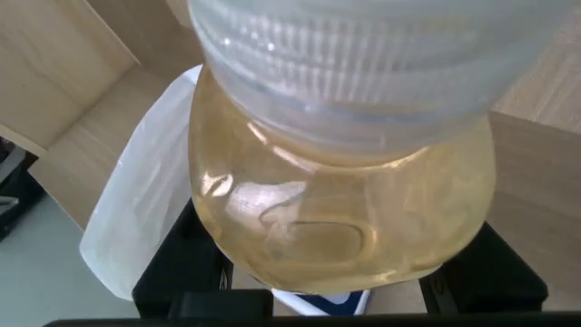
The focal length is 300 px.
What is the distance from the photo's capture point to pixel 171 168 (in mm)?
476

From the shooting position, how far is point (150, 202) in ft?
1.456

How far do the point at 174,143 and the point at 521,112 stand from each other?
0.490m

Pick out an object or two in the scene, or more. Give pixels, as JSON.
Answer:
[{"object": "bottle", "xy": [340, 195]}]

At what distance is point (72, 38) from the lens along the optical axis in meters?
0.602

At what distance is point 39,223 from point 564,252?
6.224 ft

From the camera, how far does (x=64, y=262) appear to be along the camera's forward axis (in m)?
1.290

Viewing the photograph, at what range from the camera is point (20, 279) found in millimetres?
1284

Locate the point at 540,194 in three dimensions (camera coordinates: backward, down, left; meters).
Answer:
(-0.360, 0.042, -0.305)

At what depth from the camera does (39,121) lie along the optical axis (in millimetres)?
621

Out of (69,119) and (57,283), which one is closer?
(69,119)

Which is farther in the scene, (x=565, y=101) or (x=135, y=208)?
(x=135, y=208)

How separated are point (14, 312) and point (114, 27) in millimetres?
1315

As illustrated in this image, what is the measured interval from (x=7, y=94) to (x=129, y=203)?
404mm

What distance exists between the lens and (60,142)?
0.616 meters

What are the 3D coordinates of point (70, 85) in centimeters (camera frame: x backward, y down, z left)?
(-63.5, -16.2, 47.7)

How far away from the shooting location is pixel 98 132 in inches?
23.84

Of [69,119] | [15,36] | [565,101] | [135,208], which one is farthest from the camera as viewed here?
[69,119]
